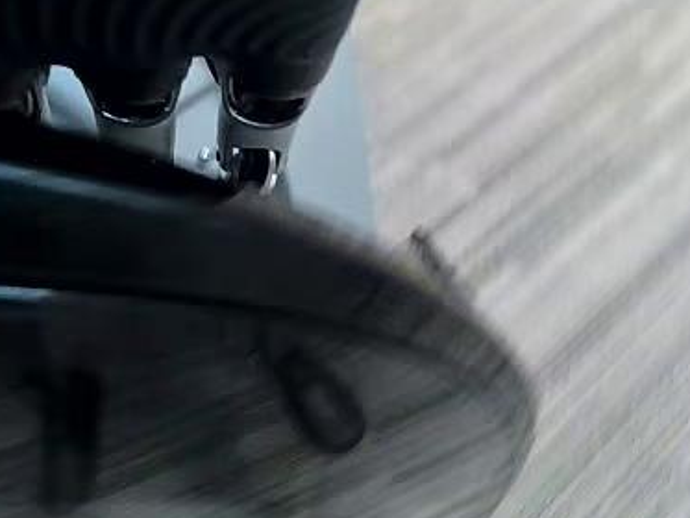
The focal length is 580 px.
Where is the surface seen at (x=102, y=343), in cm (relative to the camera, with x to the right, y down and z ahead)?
(-2.9, 1.0, 6.6)

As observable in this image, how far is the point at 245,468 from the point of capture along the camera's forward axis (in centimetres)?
12.1

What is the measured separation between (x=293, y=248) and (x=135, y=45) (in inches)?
1.46

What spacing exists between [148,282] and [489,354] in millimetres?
109

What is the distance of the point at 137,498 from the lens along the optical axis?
10.6 centimetres

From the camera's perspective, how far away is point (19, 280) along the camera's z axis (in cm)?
5.1

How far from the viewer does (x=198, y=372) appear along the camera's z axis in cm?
8.5

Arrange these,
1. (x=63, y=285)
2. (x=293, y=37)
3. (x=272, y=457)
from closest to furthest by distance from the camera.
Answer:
(x=63, y=285)
(x=293, y=37)
(x=272, y=457)

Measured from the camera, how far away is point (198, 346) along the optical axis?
0.265ft

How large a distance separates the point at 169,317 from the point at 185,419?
0.029 metres

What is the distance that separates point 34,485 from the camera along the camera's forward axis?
0.085 metres

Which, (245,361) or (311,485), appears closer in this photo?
(245,361)

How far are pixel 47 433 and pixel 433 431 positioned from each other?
9.7 cm

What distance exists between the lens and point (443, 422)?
0.146 m

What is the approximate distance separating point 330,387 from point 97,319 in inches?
2.39

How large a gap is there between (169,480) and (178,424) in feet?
0.071

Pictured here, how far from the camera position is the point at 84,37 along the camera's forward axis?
58 mm

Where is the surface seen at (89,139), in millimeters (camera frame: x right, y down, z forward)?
(-26, -12, 57)

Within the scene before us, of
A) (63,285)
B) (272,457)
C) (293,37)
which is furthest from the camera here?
(272,457)

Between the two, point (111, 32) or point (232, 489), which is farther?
point (232, 489)

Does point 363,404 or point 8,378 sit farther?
point 363,404

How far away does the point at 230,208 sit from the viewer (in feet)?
0.237

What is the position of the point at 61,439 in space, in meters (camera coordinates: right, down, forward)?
(-0.040, 0.025, 0.077)
